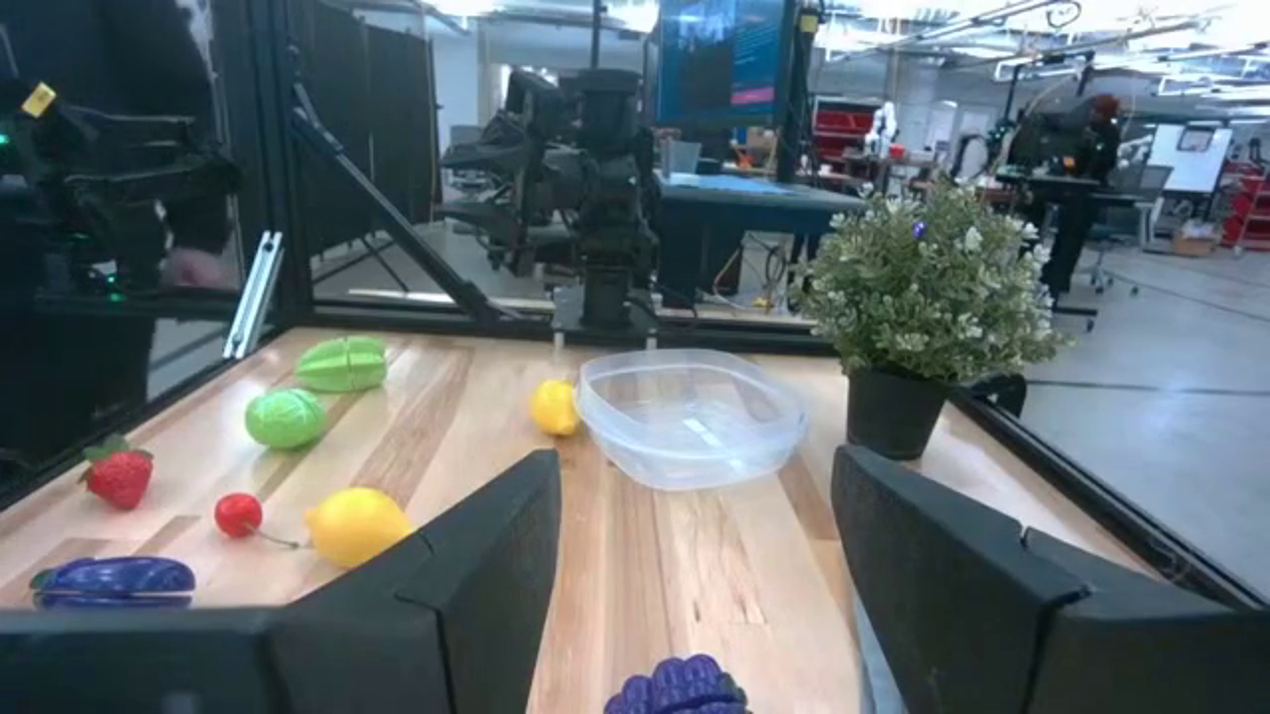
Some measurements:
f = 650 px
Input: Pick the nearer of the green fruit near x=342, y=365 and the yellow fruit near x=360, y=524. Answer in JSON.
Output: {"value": "yellow fruit"}
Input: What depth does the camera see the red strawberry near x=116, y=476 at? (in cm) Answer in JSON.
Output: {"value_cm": 39}
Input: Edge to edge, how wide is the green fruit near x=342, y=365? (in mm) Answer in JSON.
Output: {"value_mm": 48}
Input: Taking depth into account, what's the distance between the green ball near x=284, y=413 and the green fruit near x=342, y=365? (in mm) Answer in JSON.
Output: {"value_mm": 114}
